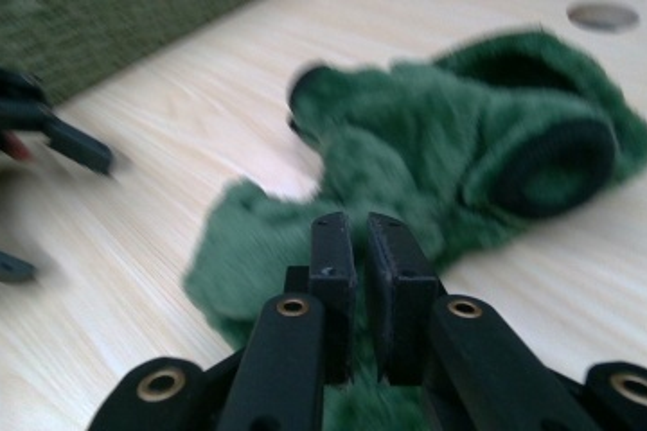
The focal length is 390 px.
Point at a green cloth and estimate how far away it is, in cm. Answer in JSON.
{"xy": [471, 140], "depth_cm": 17.0}
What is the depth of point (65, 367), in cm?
18.2
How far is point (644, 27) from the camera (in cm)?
29.3
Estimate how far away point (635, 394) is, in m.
0.06
